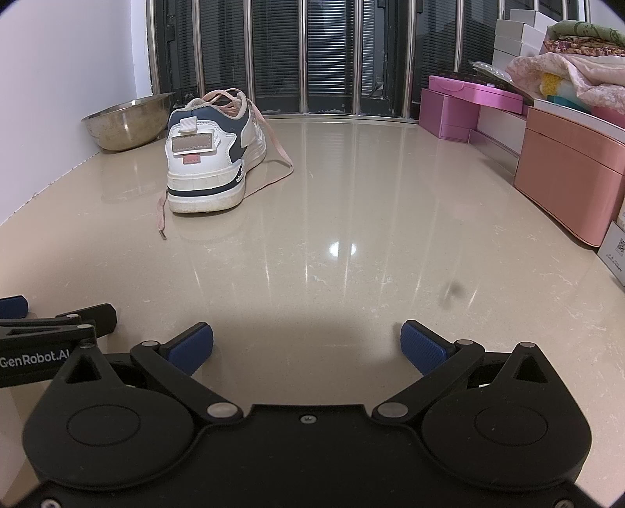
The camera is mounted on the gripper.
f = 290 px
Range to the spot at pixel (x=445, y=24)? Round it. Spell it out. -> Nineteen inches.
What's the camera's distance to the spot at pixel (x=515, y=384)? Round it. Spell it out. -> Two inches.
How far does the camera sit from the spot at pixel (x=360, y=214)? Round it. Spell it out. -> Ten inches.
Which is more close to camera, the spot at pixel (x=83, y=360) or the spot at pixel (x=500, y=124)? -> The spot at pixel (x=83, y=360).
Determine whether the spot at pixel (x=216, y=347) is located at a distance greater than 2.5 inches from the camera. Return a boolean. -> True
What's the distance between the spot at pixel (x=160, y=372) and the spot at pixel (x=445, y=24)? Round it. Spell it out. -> Thirty-three inches.
